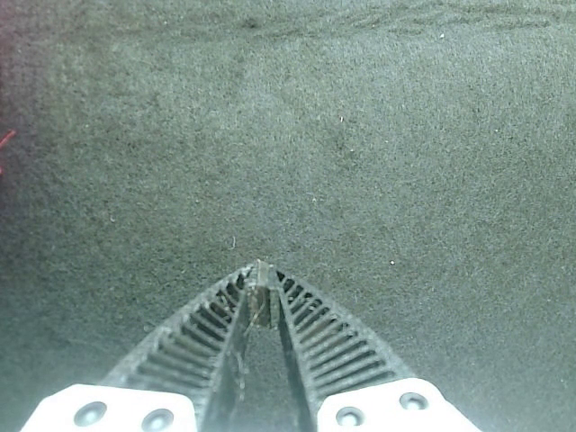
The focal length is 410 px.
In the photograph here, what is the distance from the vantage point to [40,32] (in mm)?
166

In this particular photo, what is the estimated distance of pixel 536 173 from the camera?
0.620 ft

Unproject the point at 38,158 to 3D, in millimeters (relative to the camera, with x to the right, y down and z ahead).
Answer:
(-94, -20, 158)

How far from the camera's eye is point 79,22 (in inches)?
6.68

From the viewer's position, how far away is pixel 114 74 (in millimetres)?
168

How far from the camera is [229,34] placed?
0.179m

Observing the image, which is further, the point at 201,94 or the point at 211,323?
the point at 201,94

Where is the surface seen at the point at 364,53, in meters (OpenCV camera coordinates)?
(0.038, -0.072, 0.188)

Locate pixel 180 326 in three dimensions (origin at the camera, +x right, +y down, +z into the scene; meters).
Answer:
(-0.024, 0.027, 0.096)

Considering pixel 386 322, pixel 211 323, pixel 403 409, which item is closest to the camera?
pixel 403 409

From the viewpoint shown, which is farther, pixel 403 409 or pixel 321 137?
pixel 321 137

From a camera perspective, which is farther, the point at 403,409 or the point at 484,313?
the point at 484,313

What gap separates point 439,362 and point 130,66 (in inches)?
6.81

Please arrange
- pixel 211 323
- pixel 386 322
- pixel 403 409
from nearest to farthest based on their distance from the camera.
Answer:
pixel 403 409 → pixel 211 323 → pixel 386 322

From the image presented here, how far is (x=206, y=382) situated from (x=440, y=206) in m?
0.130

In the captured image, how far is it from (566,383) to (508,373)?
0.089 ft

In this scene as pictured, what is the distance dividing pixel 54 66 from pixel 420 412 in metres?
0.175

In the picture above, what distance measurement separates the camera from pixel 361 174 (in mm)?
175

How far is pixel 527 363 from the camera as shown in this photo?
16.8 cm

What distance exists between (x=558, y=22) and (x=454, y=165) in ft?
0.349

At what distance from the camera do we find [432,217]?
176 mm

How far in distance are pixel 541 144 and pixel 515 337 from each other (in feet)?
0.297

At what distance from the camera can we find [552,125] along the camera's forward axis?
0.196 m
